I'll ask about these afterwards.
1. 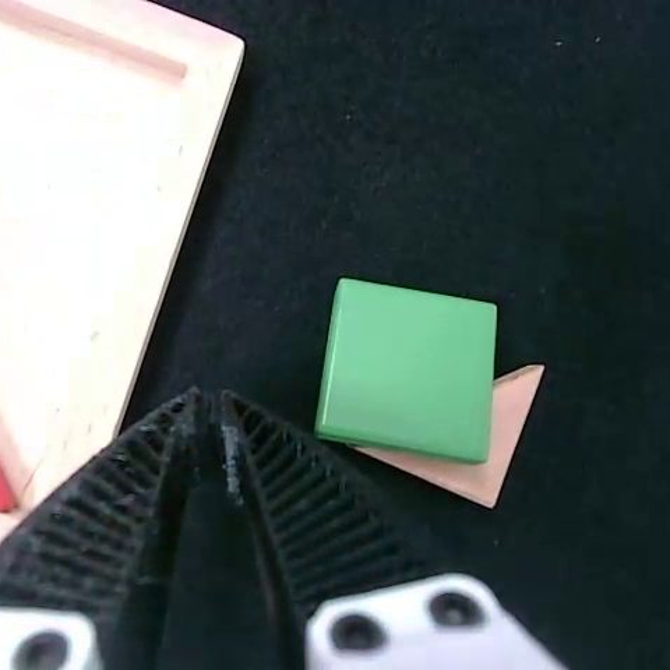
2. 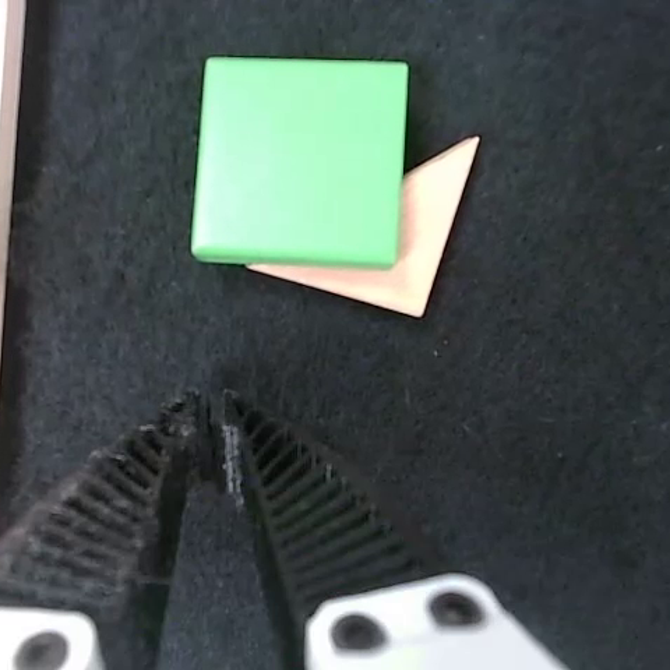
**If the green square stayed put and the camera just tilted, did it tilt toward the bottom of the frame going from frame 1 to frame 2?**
yes

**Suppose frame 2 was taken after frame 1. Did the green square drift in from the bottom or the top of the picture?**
the bottom

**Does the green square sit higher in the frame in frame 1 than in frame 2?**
no

